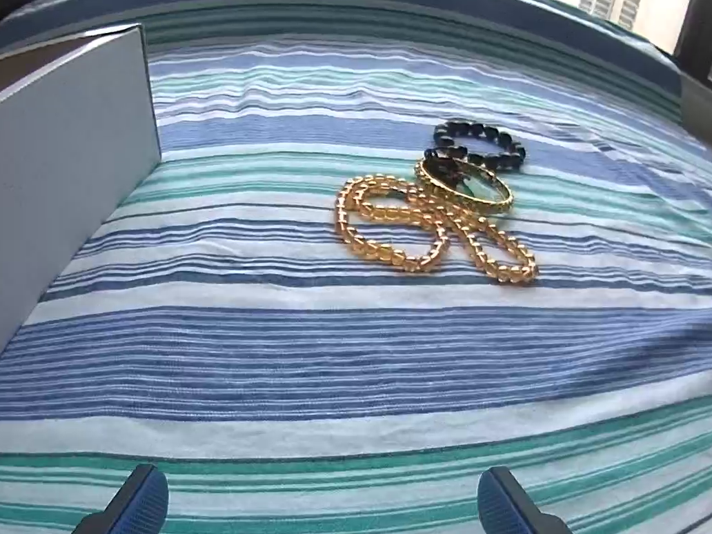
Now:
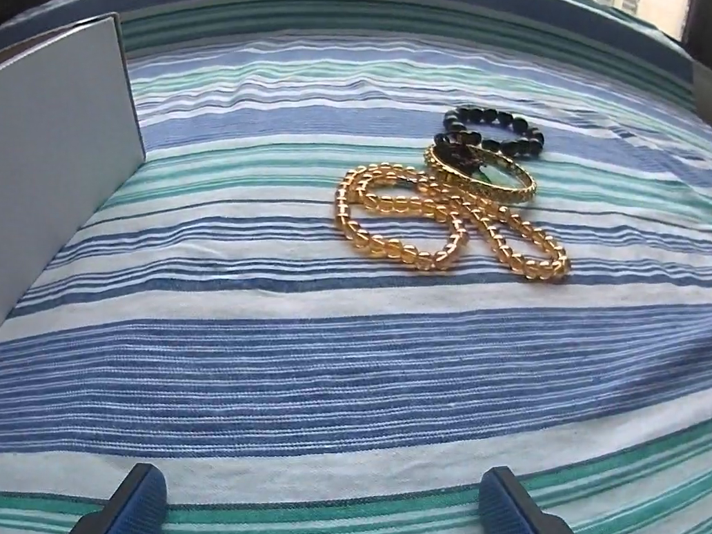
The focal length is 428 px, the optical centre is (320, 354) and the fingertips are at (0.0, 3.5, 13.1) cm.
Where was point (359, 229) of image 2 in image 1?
[356, 234]
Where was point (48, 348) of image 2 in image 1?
[83, 328]
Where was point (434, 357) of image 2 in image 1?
[416, 345]
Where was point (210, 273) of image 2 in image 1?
[227, 268]
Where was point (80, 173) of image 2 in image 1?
[104, 172]
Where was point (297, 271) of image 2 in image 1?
[302, 269]
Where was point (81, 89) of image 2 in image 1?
[109, 96]
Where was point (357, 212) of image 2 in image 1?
[354, 218]
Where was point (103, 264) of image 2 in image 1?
[130, 256]
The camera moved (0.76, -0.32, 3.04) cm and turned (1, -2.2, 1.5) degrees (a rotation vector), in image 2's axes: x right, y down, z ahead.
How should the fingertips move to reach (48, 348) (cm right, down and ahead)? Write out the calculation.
In image 1: (83, 328)
Lens distortion: too large to triangulate
Depth by eye ≈ 14.6 cm
Right of the camera ≈ -10.9 cm
Down from the camera ≈ -0.2 cm
Offset = (right, down, depth) - fingertips = (-10.9, -0.2, 14.6) - (0.0, 3.5, 13.1) = (-10.9, -3.7, 1.5) cm
If I closed now, would that point be between the fingertips? no
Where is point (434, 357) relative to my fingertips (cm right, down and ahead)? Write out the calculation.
In image 1: (416, 345)
Lens distortion: small
Without the rotation = (416, 345) rotated by (-1, 2.2, -1.5) degrees = (433, 350)
Parallax in y = 350 - 357 = -7 px, too small to triangulate
Depth by eye ≈ 14.4 cm
Right of the camera = (x - centre x) × depth / focal length = (434 - 320) × 14.4 / 428 = 3.8 cm
Down from the camera = (y - centre y) × depth / focal length = (357 - 354) × 14.4 / 428 = 0.1 cm
Offset = (right, down, depth) - fingertips = (3.8, 0.1, 14.4) - (0.0, 3.5, 13.1) = (3.8, -3.4, 1.3) cm
If I closed now, would that point be between the fingertips? no
